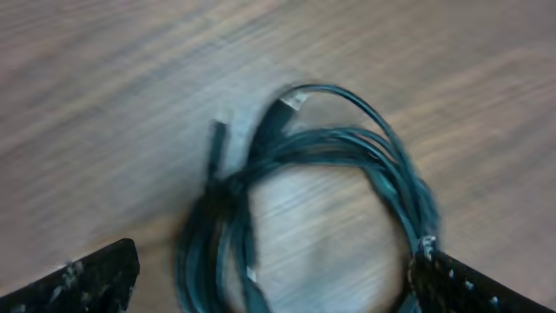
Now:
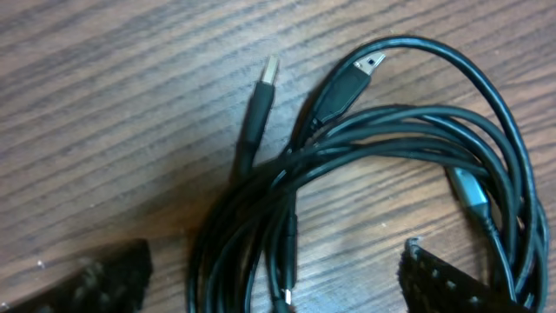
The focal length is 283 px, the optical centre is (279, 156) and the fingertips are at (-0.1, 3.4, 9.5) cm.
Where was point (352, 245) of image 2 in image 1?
[299, 236]
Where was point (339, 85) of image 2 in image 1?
[275, 117]
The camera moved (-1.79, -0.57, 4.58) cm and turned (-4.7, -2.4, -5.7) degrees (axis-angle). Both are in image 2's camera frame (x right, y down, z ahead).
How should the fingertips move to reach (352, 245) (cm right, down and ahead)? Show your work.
In image 1: (299, 236)
Lens distortion: small
Corrected for the turn = (299, 236) rotated by (4.7, 2.4, 5.7) degrees = (304, 214)
Parallax in x = 304 − 352 = -48 px
Pixels from centre = 304 − 279 = 25 px
Depth = (focal length × move right − pixels from centre × move ahead) / parallax = (283 × (-1.79) − 25 × 4.58) / (-48) = (-506.57 − 114.5) / (-48) = -621.07 / (-48) = 12.9 cm
Right of the camera = (x − centre x) × depth / focal length = (352 − 279) × 12.9 / 283 = 3.3 cm
Down from the camera = (y − centre y) × depth / focal length = (245 − 156) × 12.9 / 283 = 4.1 cm
Offset = (right, down, depth) − fingertips = (3.3, 4.1, 12.9) − (-0.1, 3.4, 9.5) = (3.4, 0.7, 3.4) cm
Between the fingers? no
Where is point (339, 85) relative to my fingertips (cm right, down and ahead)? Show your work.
In image 1: (275, 117)
Lens distortion: small
Corrected for the turn = (275, 117) rotated by (4.7, 2.4, 5.7) degrees = (292, 93)
Parallax in x = 292 − 339 = -47 px
Pixels from centre = 292 − 279 = 13 px
Depth = (focal length × move right − pixels from centre × move ahead) / parallax = (283 × (-1.79) − 13 × 4.58) / (-47) = (-506.57 − 59.54) / (-47) = -566.11 / (-47) = 12.0 cm
Right of the camera = (x − centre x) × depth / focal length = (339 − 279) × 12.0 / 283 = 2.5 cm
Down from the camera = (y − centre y) × depth / focal length = (85 − 156) × 12.0 / 283 = -3.0 cm
Offset = (right, down, depth) − fingertips = (2.5, -3.0, 12.0) − (-0.1, 3.4, 9.5) = (2.6, -6.4, 2.5) cm
Between the fingers? no
